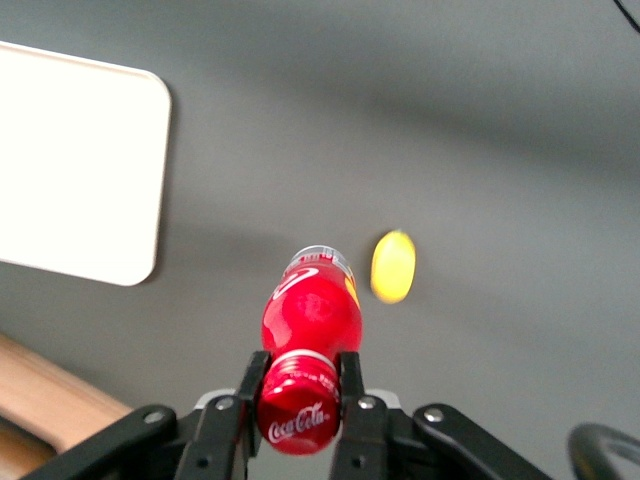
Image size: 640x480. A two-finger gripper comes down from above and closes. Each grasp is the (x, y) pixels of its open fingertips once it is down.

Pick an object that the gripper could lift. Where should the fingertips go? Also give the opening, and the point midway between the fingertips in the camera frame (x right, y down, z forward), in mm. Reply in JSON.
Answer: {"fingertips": [[363, 261], [418, 268]], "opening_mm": 69, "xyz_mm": [83, 31, 480]}

